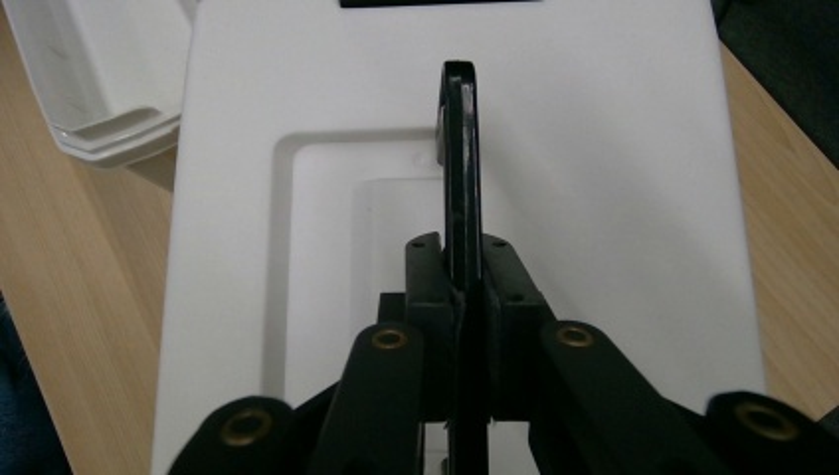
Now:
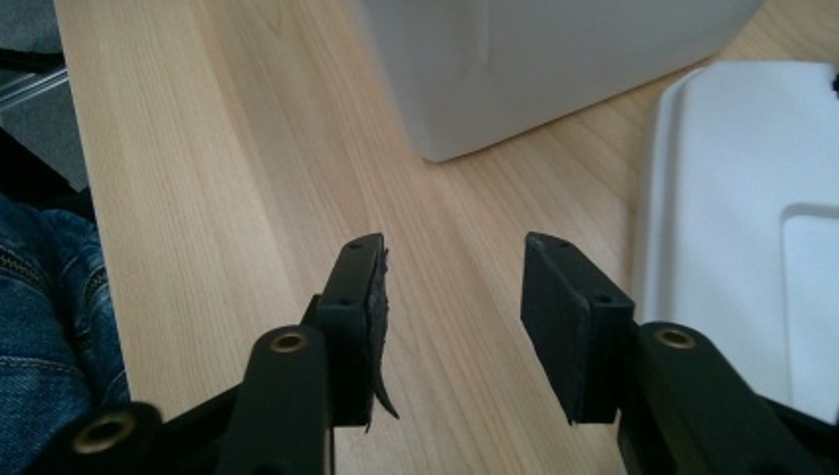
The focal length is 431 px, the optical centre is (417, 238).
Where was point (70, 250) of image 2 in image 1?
out of view
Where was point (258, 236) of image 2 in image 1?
[107, 260]
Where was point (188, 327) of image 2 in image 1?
[66, 320]
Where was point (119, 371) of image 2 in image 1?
[22, 351]
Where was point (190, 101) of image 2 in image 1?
[48, 169]
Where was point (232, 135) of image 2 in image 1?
[82, 193]
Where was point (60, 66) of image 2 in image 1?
out of view
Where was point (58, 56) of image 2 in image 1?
out of view
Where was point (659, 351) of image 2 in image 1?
on the gripper
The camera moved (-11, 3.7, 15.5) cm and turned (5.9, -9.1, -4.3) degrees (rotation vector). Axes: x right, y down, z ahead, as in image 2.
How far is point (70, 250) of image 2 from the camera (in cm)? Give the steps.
In image 1: out of view, so can't triangulate
Depth ~ 26.9 cm
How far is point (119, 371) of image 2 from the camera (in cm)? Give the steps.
In image 1: (22, 351)
Lens distortion: small
With the camera's turn undone = (22, 351) rotated by (-5.9, 9.1, 4.3) degrees = (117, 358)
Shift in y = 358 - 371 = -13 px
Pixels from centre = 358 - 238 = 120 px
Depth = (focal length * move down - pixels from centre * move ahead) / shift = (431 * 3.7 - 120 * 15.5) / (-13) = (1594.7 - 1860) / (-13) = -265.3 / (-13) = 20.4 cm
